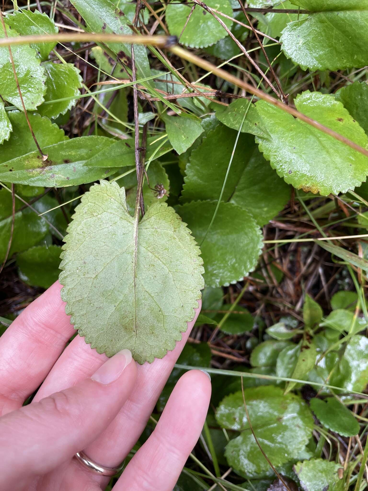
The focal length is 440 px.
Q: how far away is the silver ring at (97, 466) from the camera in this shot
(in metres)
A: Somewhere near 0.178m.
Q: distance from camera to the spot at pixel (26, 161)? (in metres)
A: Looks like 0.170m.
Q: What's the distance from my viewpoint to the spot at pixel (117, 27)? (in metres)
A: Its depth is about 0.168m.
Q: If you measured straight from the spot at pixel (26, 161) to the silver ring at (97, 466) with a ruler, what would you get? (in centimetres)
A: About 12.5cm, straight-line.
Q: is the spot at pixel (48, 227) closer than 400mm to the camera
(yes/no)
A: yes
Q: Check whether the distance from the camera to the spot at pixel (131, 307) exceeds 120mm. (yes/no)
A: yes
